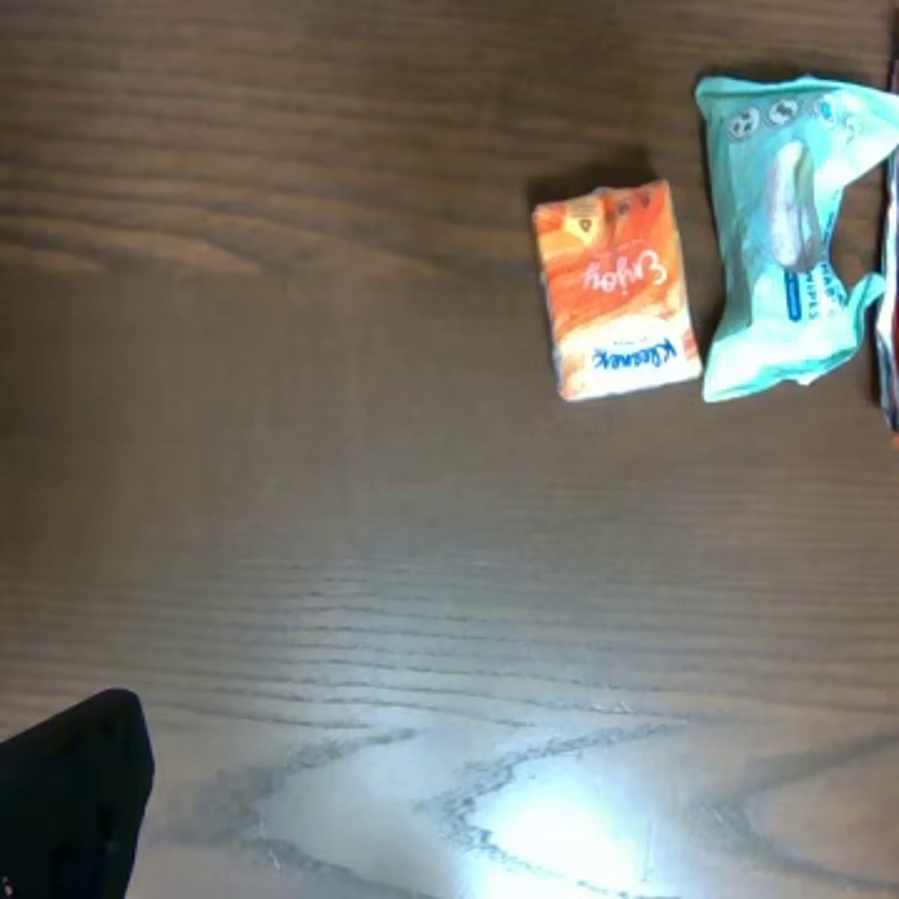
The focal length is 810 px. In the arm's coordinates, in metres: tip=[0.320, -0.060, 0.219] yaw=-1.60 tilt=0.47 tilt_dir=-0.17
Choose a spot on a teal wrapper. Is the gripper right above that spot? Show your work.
Teal wrapper: pixel (802, 133)
Where the gripper would land: (489, 541)
Error right in the picture ~ 0.108 m
Error up in the picture ~ 0.149 m
Picture right, in the arm's axes = (cos(yaw), sin(yaw)) = (cos(-1.60), sin(-1.60)) = (-0.029, -1.000)
Picture up, in the arm's axes = (-sin(yaw), cos(yaw)) = (1.000, -0.029)
Move = error right * picture right + error up * picture up = 0.108 * (-0.029, -1.000) + 0.149 * (1.000, -0.029) = (0.146, -0.112) m
New position = tip + move = (0.320, -0.060) + (0.146, -0.112) = (0.466, -0.172) m
Distance to move = sqrt(0.146**2 + (-0.112)**2) = 0.184 m
Lined up (within 0.02 m)? 0.184 >= 0.02, so no
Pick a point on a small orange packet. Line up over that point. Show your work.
Small orange packet: pixel (608, 233)
Where the gripper would land: (489, 541)
Error right in the picture ~ 0.041 m
Error up in the picture ~ 0.115 m
Picture right, in the arm's axes = (cos(yaw), sin(yaw)) = (cos(-1.60), sin(-1.60)) = (-0.029, -1.000)
Picture up, in the arm's axes = (-sin(yaw), cos(yaw)) = (1.000, -0.029)
Move = error right * picture right + error up * picture up = 0.041 * (-0.029, -1.000) + 0.115 * (1.000, -0.029) = (0.114, -0.044) m
New position = tip + move = (0.320, -0.060) + (0.114, -0.044) = (0.434, -0.104) m
Distance to move = sqrt(0.114**2 + (-0.044)**2) = 0.122 m
Lined up before the move (within 0.02 m)? 0.122 >= 0.02, so no
